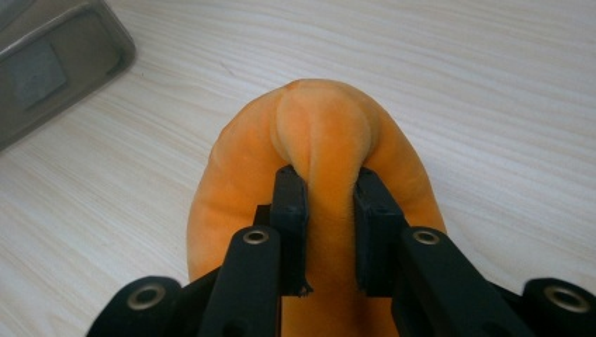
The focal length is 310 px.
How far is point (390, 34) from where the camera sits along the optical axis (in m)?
0.258

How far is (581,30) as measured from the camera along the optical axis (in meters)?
0.233

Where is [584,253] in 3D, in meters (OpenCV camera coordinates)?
(0.170, 0.051, 0.180)

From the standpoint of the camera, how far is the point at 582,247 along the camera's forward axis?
0.594ft

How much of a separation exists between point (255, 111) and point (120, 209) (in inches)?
6.87

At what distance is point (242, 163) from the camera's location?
0.404ft

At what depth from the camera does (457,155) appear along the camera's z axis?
0.695 ft

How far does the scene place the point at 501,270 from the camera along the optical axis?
18.3 cm

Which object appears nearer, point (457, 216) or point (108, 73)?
point (457, 216)

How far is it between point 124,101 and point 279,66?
0.143 meters

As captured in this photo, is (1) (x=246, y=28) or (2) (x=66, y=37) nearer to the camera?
(1) (x=246, y=28)

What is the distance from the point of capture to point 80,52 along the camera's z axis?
0.965ft

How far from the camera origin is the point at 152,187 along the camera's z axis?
23.8 cm

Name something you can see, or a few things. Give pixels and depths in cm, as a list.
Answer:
- orange plush toy (324,141): 9.2 cm

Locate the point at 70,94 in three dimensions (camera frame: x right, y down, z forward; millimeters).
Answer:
(-207, -67, 277)

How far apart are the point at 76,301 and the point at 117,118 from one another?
14.8cm

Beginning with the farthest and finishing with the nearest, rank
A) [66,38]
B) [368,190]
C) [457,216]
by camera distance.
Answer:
[66,38], [457,216], [368,190]

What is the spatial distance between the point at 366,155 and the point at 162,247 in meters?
0.180
